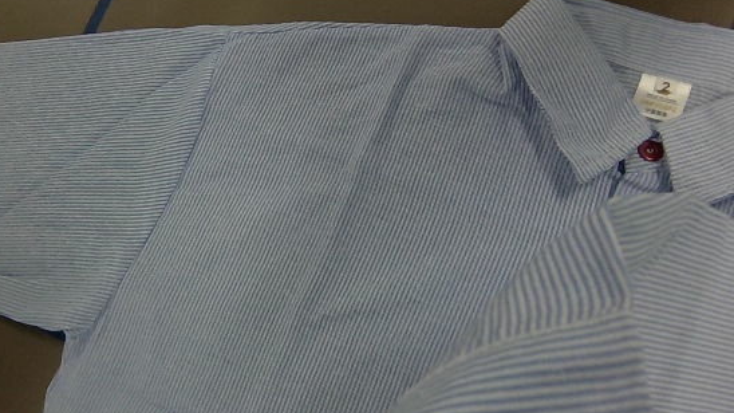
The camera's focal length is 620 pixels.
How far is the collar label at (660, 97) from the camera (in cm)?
36.9
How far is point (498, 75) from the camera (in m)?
0.36
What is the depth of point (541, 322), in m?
0.16
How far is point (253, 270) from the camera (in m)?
0.38
